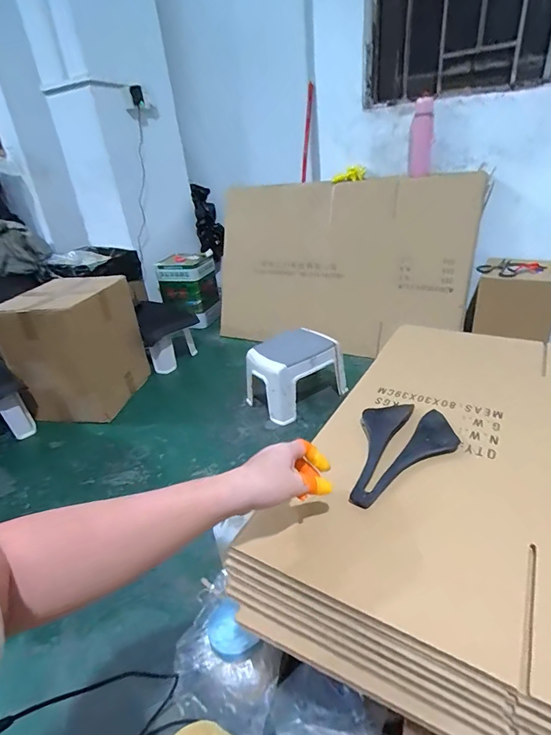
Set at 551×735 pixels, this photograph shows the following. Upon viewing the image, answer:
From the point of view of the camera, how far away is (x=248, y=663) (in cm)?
61.3

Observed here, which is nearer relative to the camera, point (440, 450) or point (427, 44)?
point (440, 450)

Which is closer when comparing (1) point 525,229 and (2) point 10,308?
(2) point 10,308

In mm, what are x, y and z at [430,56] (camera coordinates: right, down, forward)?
(555, -1115, 1439)

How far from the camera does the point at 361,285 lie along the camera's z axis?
1.622m

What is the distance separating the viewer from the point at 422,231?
1476mm

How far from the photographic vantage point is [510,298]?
4.464 feet

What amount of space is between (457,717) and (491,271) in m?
1.342

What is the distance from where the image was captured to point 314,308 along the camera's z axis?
5.622 ft

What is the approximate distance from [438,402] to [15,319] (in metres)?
1.198

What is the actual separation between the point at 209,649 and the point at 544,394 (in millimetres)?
697

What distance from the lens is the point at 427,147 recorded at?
4.813ft

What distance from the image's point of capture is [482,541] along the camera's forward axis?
47.0 centimetres

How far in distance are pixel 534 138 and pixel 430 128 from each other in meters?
0.334

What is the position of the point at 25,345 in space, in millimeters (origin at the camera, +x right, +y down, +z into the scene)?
(-802, -70, 1287)

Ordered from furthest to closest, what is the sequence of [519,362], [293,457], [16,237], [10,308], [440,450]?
[16,237] > [10,308] > [519,362] > [440,450] > [293,457]

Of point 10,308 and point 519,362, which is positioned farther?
point 10,308

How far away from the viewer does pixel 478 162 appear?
4.640 ft

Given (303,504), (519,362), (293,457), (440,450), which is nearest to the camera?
(293,457)

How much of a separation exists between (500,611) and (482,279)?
3.981 ft

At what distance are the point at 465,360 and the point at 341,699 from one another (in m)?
0.592

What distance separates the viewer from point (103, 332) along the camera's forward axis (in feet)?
4.674

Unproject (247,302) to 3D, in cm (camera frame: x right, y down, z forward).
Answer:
(-12.8, -29.1, 180.9)
